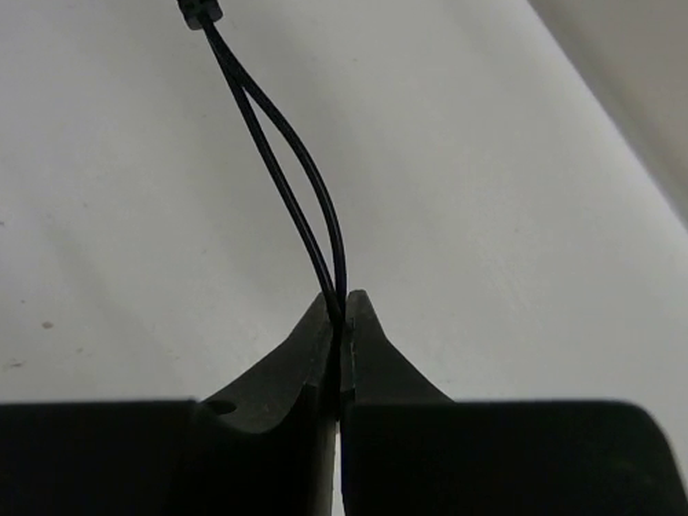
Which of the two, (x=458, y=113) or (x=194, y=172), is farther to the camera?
(x=458, y=113)

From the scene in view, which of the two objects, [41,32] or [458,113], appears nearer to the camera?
[41,32]

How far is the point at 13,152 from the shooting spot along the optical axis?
1.159ft

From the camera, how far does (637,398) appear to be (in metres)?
0.439

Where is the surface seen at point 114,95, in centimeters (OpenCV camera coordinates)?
(-16.0, -11.3, 37.8)

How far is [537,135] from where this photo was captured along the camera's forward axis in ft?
1.537

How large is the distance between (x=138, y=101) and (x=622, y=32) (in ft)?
1.383

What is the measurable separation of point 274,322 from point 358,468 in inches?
13.68

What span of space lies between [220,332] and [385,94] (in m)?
0.227

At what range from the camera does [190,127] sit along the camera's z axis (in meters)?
0.388

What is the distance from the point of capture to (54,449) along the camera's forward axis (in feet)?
0.109

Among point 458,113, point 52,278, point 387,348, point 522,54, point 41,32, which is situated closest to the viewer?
point 387,348

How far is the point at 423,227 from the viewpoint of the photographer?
1.376ft

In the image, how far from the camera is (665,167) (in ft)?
1.674

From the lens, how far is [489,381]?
16.02 inches

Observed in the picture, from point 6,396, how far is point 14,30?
0.793 feet

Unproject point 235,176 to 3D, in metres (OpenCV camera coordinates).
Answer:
(-0.077, -0.058, 0.389)

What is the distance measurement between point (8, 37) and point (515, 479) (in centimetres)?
44.2

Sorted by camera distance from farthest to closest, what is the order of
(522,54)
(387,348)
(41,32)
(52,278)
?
(522,54)
(41,32)
(52,278)
(387,348)

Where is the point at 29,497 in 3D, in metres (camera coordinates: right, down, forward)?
(-0.018, 0.014, 0.032)

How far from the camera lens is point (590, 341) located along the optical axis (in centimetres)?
43.8
